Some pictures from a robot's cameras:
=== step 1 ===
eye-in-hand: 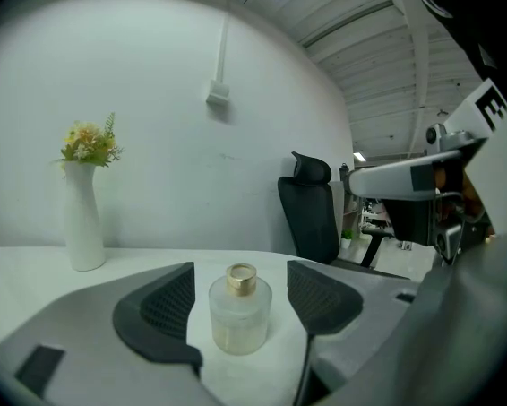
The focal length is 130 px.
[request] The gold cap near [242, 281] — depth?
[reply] ~11.3 cm.
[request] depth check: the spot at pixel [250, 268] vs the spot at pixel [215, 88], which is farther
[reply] The spot at pixel [215, 88].
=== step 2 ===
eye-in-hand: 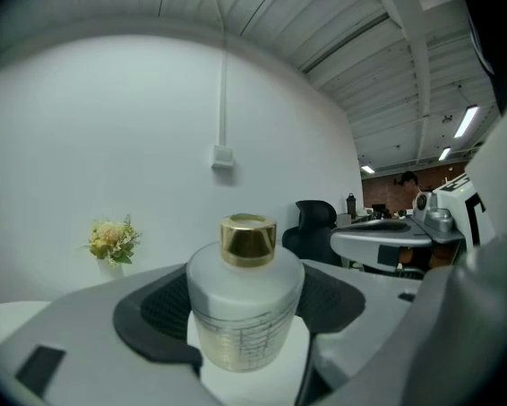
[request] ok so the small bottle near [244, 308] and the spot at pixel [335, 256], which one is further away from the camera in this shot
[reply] The spot at pixel [335, 256].
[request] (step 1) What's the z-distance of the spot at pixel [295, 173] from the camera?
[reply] ~59.8 cm.
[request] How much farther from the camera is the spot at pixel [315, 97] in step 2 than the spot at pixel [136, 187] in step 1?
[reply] 81.2 cm.
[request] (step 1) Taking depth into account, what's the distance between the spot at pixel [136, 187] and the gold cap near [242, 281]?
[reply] ~41.9 cm.
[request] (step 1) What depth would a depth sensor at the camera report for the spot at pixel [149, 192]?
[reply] ~34.6 cm.
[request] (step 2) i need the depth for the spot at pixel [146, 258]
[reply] ~37.3 cm.
